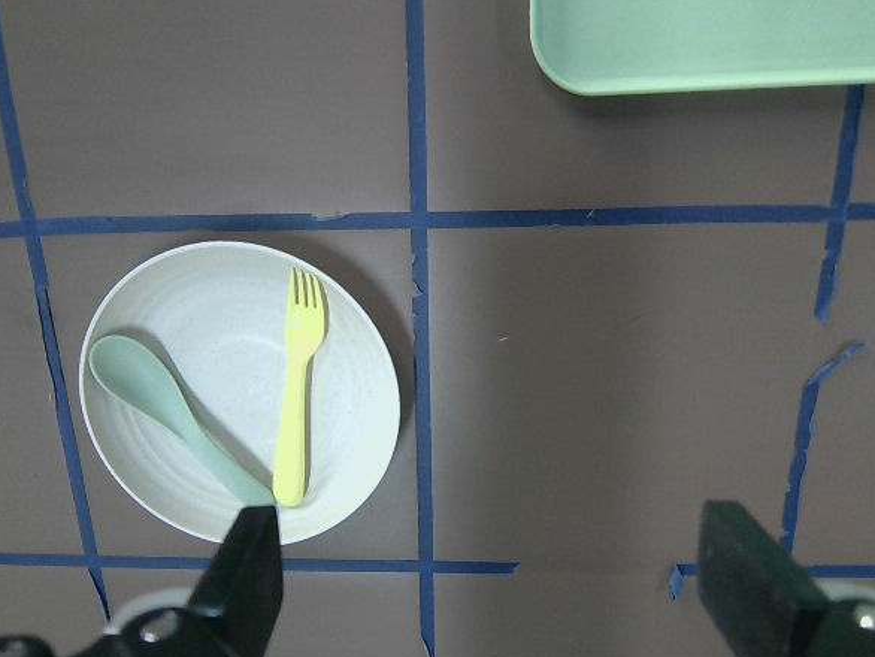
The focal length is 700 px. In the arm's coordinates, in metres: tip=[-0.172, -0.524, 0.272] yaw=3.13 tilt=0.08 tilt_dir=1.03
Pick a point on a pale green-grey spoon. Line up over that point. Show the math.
Pale green-grey spoon: pixel (129, 369)
Spot straight below the gripper: (485, 291)
Error right in the image ≈ -0.220 m
Error up in the image ≈ -0.043 m
Image right, in the arm's axes = (cos(yaw), sin(yaw)) = (cos(3.13), sin(3.13)) = (-1.000, 0.012)
Image up, in the arm's axes = (-sin(yaw), cos(yaw)) = (-0.012, -1.000)
Move = error right · image right + error up · image up = -0.220 · (-1.000, 0.012) + (-0.043) · (-0.012, -1.000) = (0.221, 0.040) m
New position = tip + move = (-0.172, -0.524) + (0.221, 0.040) = (0.049, -0.484) m
Length of the move = √(0.221² + 0.040²) = 0.225 m
Lined up to begin with (within 0.02 m)? 0.225 ≥ 0.02, so no
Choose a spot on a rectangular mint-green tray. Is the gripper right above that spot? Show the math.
Rectangular mint-green tray: pixel (596, 44)
Spot straight below the gripper: (485, 291)
Error right in the image ≈ 0.059 m
Error up in the image ≈ 0.135 m
Image right, in the arm's axes = (cos(yaw), sin(yaw)) = (cos(3.13), sin(3.13)) = (-1.000, 0.012)
Image up, in the arm's axes = (-sin(yaw), cos(yaw)) = (-0.012, -1.000)
Move = error right · image right + error up · image up = 0.059 · (-1.000, 0.012) + 0.135 · (-0.012, -1.000) = (-0.061, -0.134) m
New position = tip + move = (-0.172, -0.524) + (-0.061, -0.134) = (-0.233, -0.658) m
Length of the move = √((-0.061)² + (-0.134)²) = 0.147 m
Lined up (within 0.02 m)? 0.147 ≥ 0.02, so no
